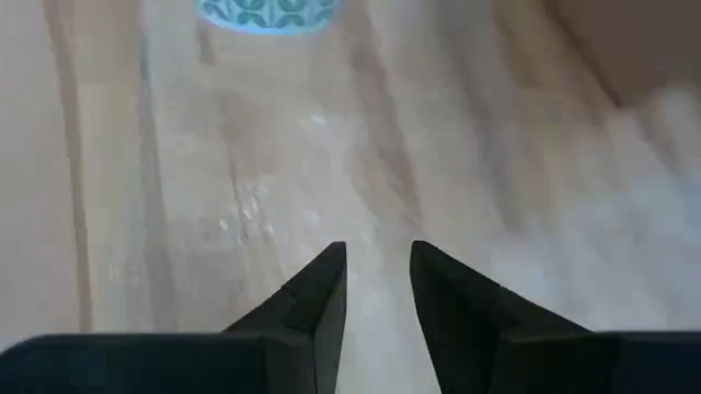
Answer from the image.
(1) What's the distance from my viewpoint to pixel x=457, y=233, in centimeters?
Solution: 27.1 cm.
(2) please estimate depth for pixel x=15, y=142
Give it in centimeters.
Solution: 21.1 cm.
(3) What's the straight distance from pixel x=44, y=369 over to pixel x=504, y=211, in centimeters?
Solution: 29.8 cm.
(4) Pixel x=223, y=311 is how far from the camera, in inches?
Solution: 8.4 in.
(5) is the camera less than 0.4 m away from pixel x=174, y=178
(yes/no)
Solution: Yes.
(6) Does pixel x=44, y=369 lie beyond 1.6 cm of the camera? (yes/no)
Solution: Yes.
